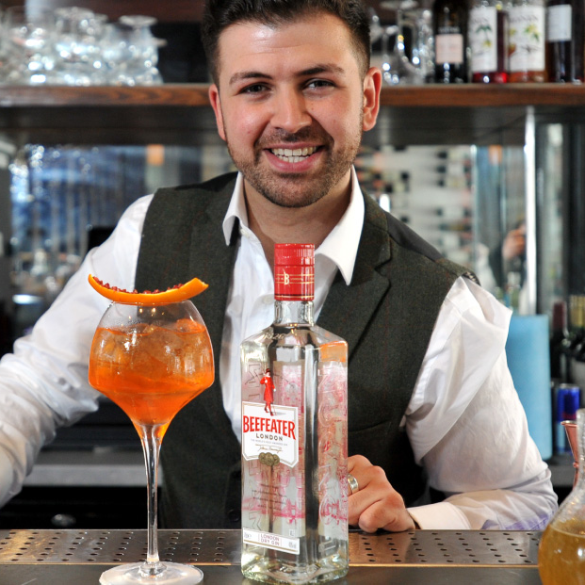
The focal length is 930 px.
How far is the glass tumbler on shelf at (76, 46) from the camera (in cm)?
214.3
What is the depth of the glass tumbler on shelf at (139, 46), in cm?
217.6
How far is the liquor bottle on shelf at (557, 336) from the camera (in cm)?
233.4
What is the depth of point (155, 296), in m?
0.739
